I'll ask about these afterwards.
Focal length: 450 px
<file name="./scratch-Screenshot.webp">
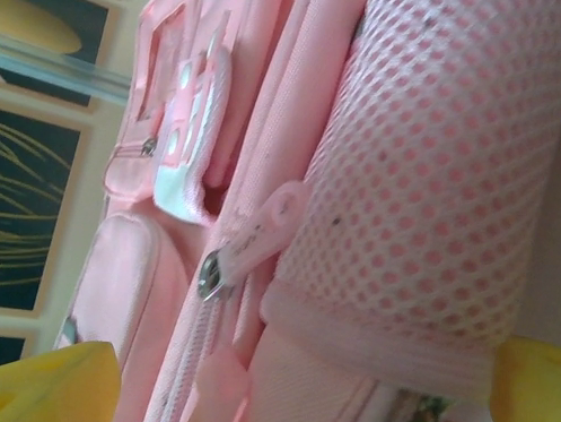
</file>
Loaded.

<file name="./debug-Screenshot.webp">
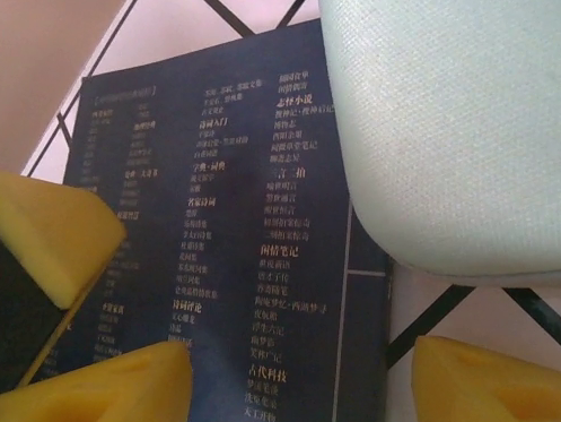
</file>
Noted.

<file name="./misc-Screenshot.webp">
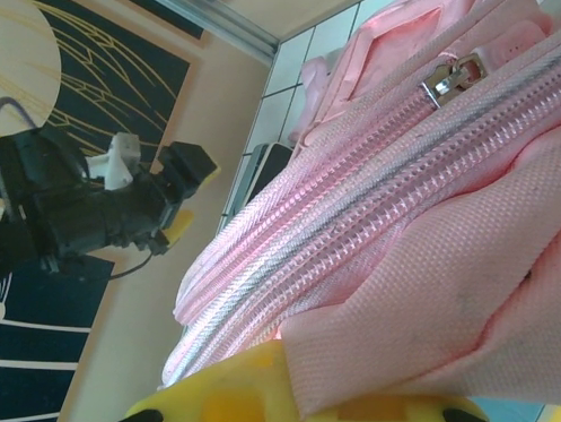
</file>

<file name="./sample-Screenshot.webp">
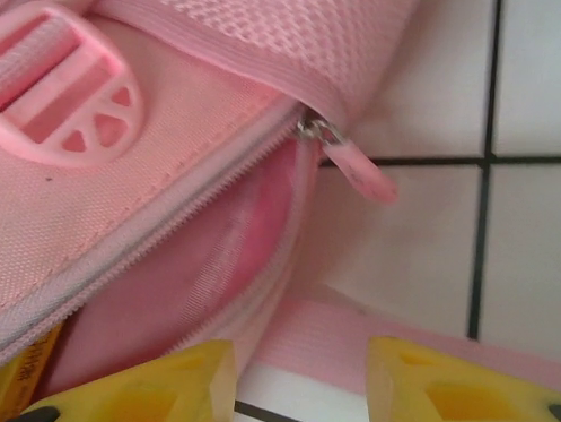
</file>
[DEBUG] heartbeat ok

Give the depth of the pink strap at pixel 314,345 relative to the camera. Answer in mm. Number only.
164

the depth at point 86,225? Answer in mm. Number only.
105

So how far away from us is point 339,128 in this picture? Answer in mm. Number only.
123

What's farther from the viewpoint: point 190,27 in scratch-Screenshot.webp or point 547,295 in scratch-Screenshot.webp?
point 190,27 in scratch-Screenshot.webp

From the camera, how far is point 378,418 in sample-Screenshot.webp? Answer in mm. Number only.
83

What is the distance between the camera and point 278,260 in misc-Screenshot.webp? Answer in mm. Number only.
85

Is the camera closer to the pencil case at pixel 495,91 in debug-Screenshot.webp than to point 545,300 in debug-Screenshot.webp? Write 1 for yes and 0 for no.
1

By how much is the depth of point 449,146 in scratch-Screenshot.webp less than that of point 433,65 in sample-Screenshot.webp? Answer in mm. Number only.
101

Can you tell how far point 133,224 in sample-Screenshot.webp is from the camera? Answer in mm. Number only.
107

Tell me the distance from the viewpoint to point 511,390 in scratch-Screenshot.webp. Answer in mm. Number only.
82

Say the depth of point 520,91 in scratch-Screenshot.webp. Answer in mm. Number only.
75

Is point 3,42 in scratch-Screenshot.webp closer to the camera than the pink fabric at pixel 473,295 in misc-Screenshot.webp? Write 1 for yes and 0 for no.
0

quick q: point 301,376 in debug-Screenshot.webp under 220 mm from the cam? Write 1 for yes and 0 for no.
1

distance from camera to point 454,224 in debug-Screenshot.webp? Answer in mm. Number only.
64

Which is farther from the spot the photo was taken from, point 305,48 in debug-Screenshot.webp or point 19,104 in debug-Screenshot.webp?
point 19,104 in debug-Screenshot.webp

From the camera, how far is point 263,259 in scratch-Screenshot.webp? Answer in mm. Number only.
104

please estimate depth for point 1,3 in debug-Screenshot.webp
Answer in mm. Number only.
244

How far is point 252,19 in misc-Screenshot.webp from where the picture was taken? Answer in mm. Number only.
752

